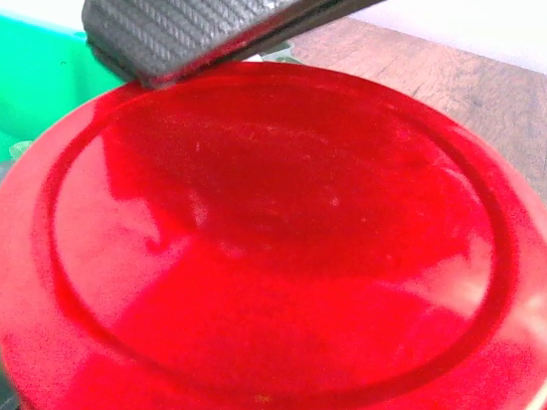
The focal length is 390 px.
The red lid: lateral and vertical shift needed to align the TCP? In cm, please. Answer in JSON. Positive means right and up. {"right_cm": 0.3, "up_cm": 4.7}
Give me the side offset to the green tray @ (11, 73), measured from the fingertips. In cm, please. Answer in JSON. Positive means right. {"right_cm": -12.9}
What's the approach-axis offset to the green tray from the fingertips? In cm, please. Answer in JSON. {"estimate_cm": 14.8}
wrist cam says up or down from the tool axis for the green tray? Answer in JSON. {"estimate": "up"}
